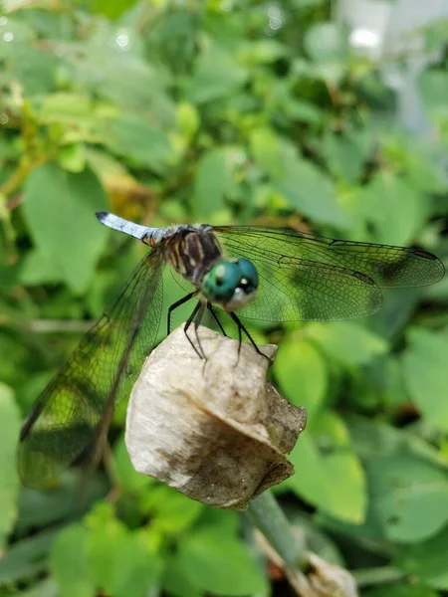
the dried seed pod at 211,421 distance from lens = 113 mm
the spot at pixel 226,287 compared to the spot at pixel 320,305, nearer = the spot at pixel 226,287
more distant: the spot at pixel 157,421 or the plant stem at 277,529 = the plant stem at 277,529
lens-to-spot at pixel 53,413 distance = 152 mm
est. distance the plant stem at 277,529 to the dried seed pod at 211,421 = 33 mm
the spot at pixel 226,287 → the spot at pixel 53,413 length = 35 mm
